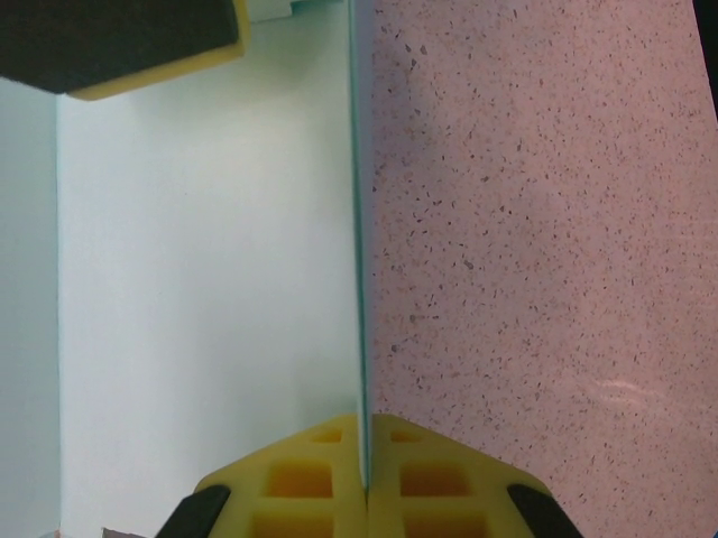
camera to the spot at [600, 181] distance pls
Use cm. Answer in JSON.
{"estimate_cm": 28.5}
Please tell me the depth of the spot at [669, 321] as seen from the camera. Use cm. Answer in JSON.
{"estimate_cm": 34.2}
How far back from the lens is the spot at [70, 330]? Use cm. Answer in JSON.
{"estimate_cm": 14.6}
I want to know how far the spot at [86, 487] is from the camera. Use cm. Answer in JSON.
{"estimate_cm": 14.8}
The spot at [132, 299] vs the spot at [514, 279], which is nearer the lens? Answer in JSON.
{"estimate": "spot at [132, 299]"}
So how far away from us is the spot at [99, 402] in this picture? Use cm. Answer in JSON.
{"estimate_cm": 14.8}
